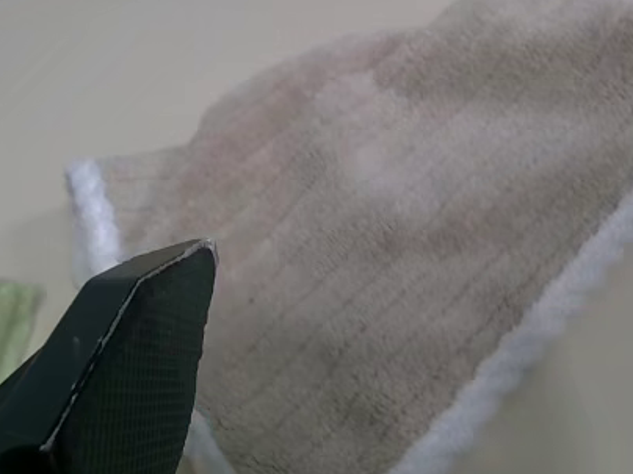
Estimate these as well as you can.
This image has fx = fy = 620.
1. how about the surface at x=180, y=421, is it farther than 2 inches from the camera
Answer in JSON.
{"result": true}
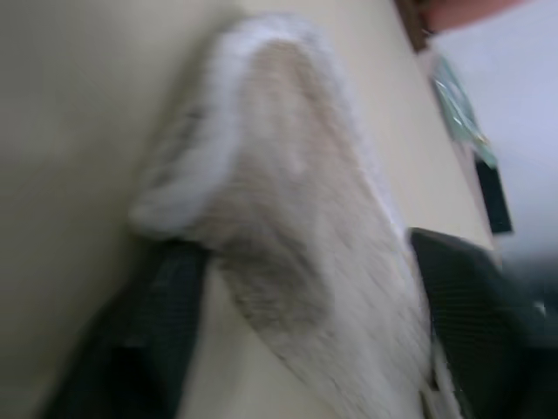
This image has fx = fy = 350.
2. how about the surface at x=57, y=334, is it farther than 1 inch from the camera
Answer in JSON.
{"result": true}
